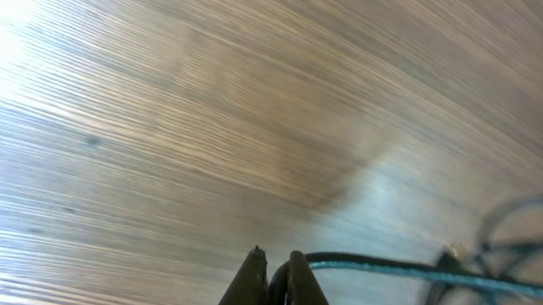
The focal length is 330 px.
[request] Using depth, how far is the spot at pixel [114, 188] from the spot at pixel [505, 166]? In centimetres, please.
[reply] Approx. 42.3 centimetres.
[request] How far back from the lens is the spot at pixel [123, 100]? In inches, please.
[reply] Approx. 9.5 inches.
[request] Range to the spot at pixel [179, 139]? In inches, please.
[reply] Approx. 10.2 inches.
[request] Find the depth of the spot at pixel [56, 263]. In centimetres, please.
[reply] Approx. 24.6 centimetres.
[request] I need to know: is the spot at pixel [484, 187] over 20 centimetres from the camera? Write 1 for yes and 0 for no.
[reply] 1
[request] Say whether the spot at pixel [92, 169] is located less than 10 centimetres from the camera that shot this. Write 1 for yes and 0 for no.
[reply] 0
